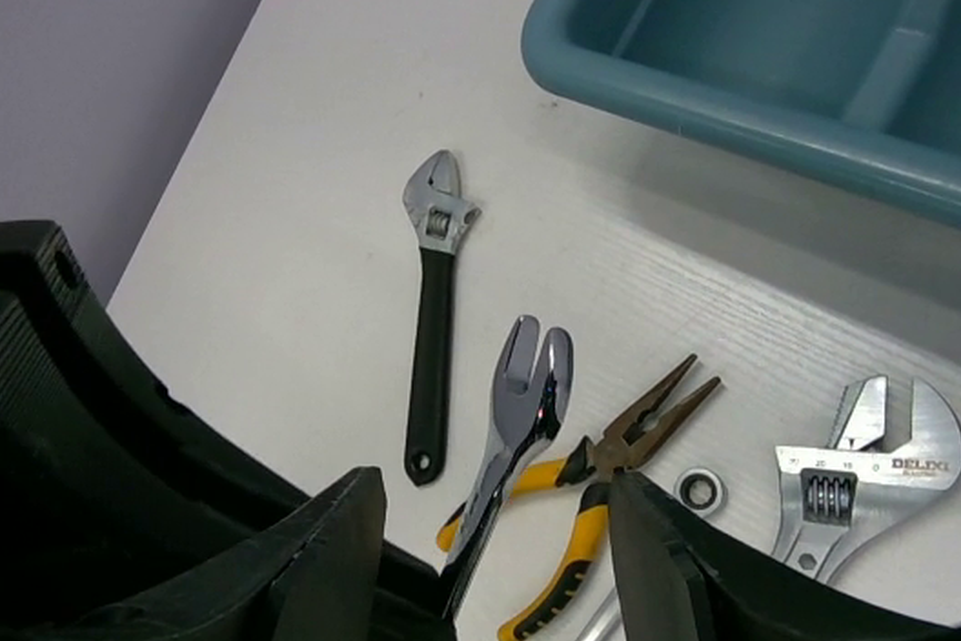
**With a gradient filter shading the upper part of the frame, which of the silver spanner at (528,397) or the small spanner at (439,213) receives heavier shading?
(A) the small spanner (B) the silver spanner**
A

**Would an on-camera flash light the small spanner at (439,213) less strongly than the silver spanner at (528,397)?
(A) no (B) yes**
B

